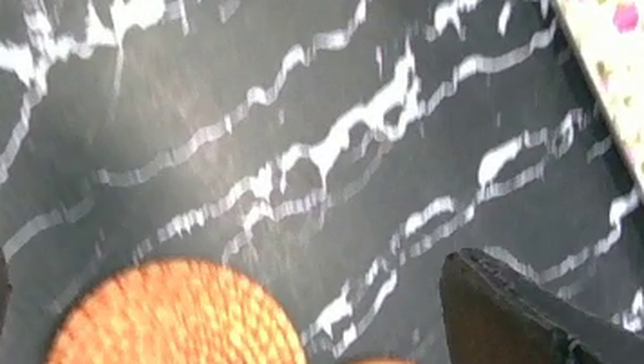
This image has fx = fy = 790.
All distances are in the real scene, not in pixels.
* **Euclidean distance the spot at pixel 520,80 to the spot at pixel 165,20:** 162 mm.
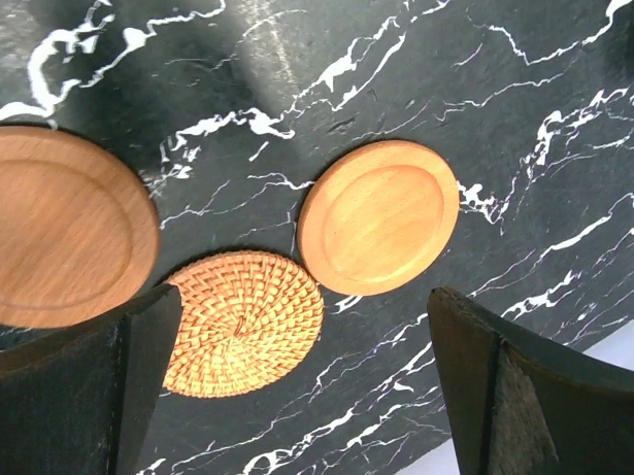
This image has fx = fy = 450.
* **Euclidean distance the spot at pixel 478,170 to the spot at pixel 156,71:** 169 mm.
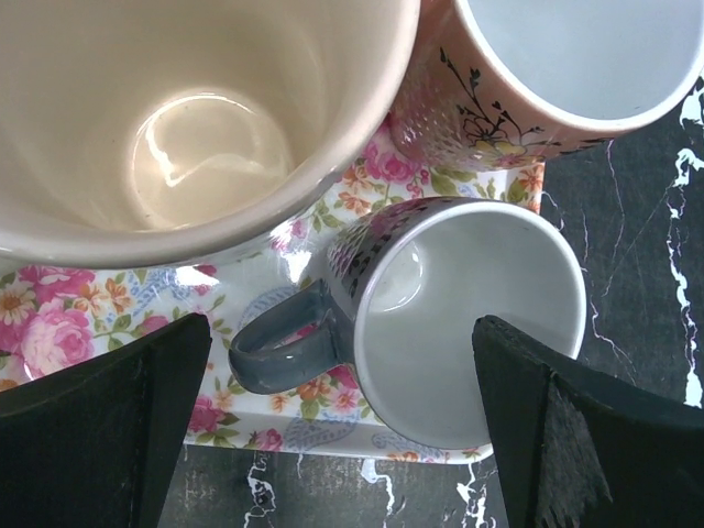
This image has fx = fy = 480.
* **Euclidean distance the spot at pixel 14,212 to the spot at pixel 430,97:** 114 mm.
